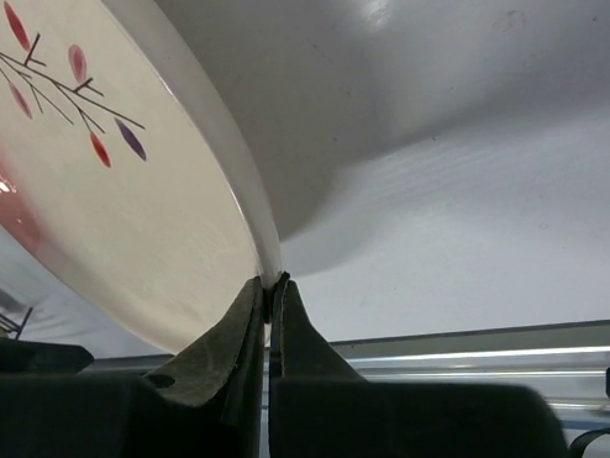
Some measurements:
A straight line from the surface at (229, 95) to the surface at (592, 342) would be 16.3 cm long.
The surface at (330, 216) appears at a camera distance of 18.6 cm.
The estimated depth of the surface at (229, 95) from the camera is 15.7 cm.
